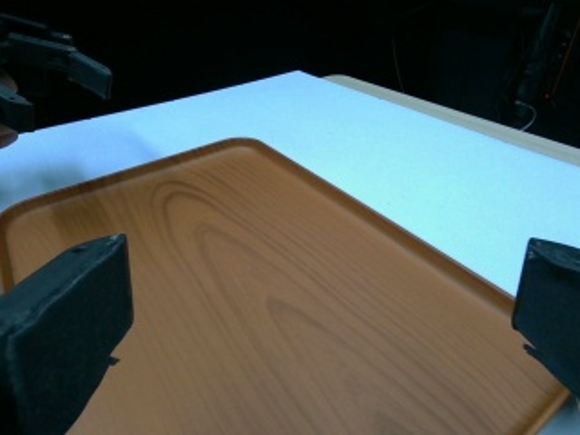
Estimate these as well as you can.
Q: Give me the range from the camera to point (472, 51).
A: 1316 mm
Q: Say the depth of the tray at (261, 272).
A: 286 mm
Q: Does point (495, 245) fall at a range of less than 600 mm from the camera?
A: Yes
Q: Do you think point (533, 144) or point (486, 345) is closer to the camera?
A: Point (486, 345)
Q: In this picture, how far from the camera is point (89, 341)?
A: 71 mm
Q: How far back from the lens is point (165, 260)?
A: 301 mm
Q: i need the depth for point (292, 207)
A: 353 mm
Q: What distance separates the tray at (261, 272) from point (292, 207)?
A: 86 mm
